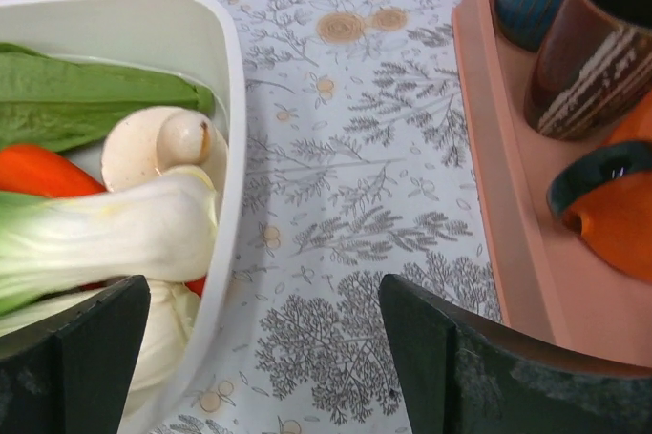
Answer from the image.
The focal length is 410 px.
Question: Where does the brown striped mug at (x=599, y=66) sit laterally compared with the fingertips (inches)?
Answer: Right by 6.2 in

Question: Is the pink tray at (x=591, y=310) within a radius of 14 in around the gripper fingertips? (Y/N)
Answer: Y

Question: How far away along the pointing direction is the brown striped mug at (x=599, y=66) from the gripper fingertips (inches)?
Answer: 3.9 in

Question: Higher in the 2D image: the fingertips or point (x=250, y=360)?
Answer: The fingertips

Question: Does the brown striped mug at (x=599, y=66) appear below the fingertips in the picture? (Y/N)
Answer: N

